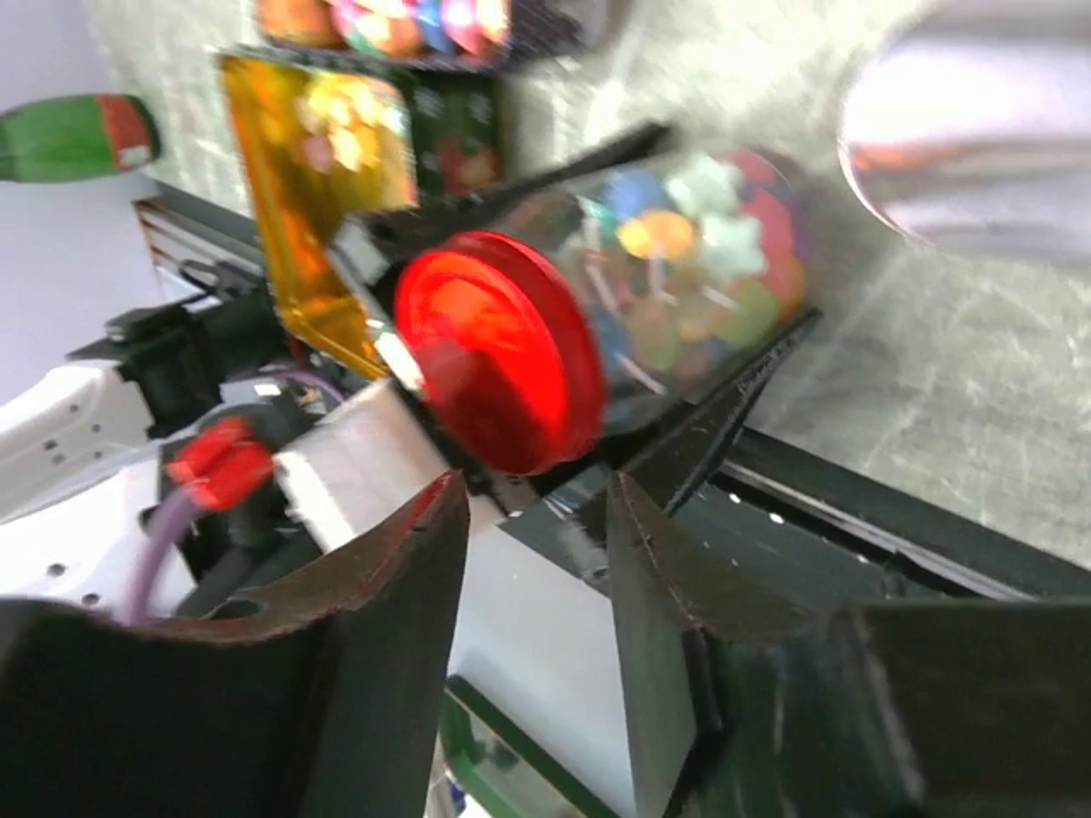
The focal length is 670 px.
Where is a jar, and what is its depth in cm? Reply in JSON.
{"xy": [558, 324], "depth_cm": 15.3}
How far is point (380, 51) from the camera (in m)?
0.30
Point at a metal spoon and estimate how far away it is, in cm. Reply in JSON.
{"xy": [967, 118], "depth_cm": 13.4}
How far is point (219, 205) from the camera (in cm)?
58.2
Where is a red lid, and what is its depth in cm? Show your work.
Location: (490, 322)
Opposite edges: (456, 238), (550, 466)
Apparent size = sqrt((550 - 456)**2 + (466 - 238)**2) = 247 px
Physical size ~ 6.1 cm
Depth = focal length * physical size / apparent size = 670 * 6.1 / 247 = 16.5 cm
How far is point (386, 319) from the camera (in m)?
0.21
